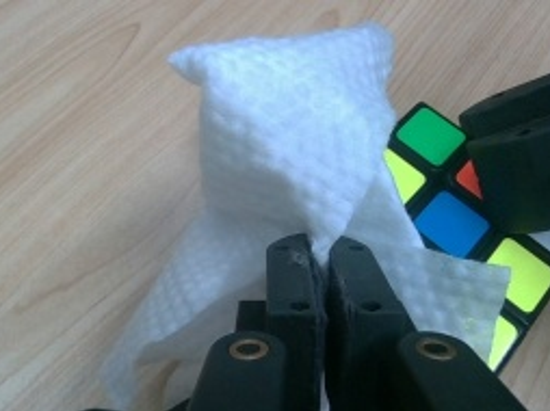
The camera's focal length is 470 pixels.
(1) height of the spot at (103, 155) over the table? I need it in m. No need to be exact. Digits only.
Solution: 0.00
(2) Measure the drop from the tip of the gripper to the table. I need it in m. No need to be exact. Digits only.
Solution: 0.05
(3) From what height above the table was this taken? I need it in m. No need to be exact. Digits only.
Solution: 0.15
